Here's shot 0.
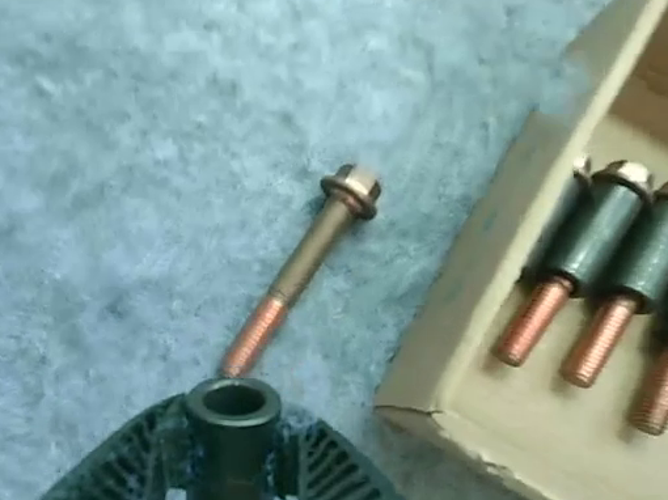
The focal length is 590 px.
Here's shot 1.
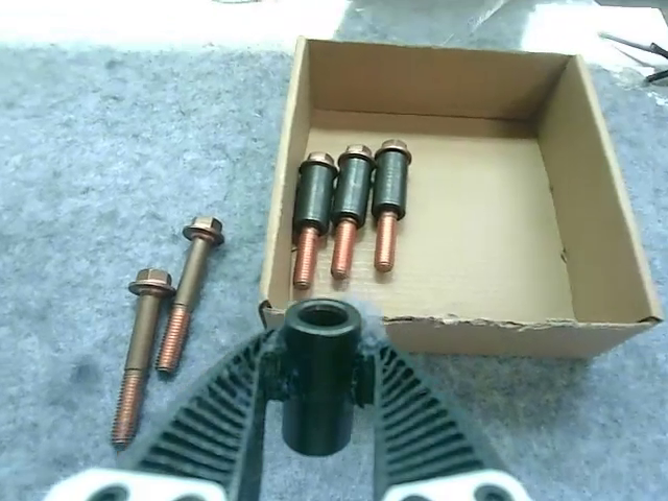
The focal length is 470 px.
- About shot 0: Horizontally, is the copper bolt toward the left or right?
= right
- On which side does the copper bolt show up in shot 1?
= left
